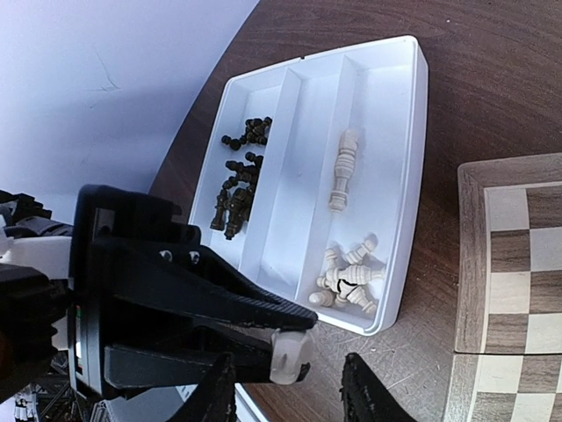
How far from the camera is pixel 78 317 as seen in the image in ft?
0.324

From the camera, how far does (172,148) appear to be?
0.550 metres

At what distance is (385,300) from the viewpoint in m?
0.206

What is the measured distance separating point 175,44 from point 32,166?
1.256 ft

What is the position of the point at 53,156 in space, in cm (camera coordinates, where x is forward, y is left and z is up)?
(47.3, 47.2, 10.4)

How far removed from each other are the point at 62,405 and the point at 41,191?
133.47 inches

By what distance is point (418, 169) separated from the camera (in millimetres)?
234

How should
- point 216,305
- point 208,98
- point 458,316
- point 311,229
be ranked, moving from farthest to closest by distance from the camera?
1. point 208,98
2. point 311,229
3. point 458,316
4. point 216,305

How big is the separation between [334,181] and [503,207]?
0.158 meters

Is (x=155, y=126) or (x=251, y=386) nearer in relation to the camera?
(x=251, y=386)

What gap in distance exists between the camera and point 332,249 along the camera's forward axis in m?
0.275

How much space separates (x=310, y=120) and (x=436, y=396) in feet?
1.026

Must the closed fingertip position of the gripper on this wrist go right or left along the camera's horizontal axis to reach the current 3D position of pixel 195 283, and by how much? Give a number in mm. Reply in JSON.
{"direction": "left", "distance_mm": 33}

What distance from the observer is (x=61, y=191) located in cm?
51.8

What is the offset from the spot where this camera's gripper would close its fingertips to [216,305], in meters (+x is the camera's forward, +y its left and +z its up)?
(0.005, 0.025, 0.021)

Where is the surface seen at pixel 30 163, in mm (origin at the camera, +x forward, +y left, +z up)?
(448, 518, 90)

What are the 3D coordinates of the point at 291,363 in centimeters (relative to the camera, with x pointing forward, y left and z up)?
(9.4, -0.2, -5.4)

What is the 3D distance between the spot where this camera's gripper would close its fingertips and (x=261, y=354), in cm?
2.2

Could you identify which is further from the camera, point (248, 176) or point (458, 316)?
point (248, 176)

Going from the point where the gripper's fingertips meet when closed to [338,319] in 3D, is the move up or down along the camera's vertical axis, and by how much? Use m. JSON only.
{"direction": "down", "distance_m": 0.035}

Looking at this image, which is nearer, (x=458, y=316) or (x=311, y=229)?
(x=458, y=316)

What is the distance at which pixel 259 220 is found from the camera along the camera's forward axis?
32.8 centimetres

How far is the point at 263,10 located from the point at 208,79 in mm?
170

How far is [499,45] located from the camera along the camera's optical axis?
0.695 feet

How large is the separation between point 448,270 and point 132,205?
0.750ft

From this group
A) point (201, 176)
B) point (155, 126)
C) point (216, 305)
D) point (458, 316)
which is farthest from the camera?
point (155, 126)

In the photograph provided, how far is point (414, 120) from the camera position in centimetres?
22.2
